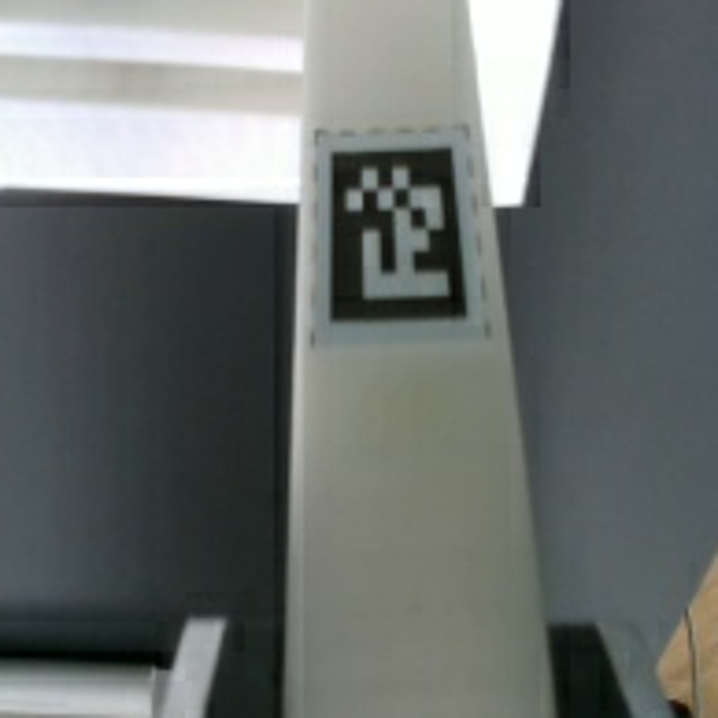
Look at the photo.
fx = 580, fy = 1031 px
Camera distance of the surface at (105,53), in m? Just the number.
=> 0.177
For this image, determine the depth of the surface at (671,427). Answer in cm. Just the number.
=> 29.0
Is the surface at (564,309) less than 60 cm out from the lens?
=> yes
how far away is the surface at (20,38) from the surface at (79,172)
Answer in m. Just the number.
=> 0.027
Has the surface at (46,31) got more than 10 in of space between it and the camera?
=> no
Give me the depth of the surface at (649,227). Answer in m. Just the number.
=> 0.234
